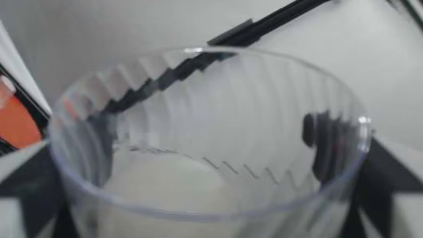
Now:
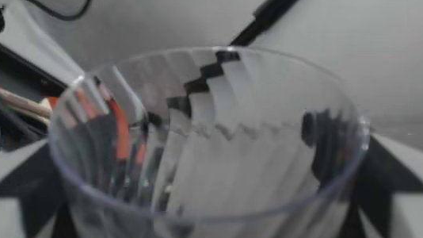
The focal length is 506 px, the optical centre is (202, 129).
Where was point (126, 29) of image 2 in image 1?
[75, 20]
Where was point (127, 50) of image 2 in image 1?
[69, 41]
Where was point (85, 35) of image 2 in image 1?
[30, 13]
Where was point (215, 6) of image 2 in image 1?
[172, 24]
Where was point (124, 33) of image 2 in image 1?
[72, 23]
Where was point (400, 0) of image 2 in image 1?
[349, 69]
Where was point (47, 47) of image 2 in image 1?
out of view
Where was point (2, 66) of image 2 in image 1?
out of view
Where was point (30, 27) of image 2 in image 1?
out of view
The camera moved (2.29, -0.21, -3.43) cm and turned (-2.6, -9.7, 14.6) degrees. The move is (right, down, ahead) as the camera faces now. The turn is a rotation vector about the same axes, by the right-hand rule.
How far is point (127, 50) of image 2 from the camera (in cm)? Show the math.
Match in image 1: (69, 41)
Lens distortion: small
With the camera's turn undone = (69, 41) rotated by (2.6, 9.7, -14.6) degrees = (136, 46)
Disparity in x = 136 - 127 = 9 px, too small to triangulate
Estimated depth ≈ 97.3 cm
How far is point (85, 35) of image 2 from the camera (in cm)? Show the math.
Match in image 1: (30, 13)
Lens distortion: small
With the camera's turn undone = (30, 13) rotated by (2.6, 9.7, -14.6) degrees = (94, 30)
Disparity in x = 94 - 85 = 9 px, too small to triangulate
Estimated depth ≈ 97.3 cm
